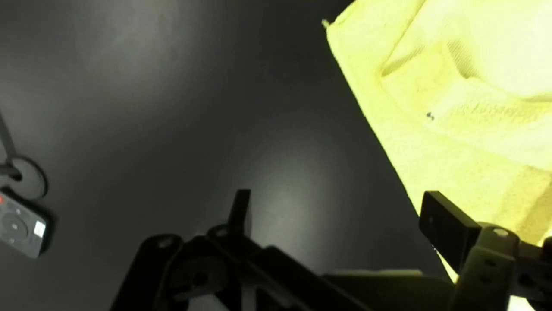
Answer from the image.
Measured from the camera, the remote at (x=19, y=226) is 0.41 m away.
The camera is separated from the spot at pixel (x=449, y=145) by 0.27 m.
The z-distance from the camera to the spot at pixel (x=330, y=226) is 0.33 m.
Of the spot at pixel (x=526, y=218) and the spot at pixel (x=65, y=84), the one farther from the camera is the spot at pixel (x=65, y=84).
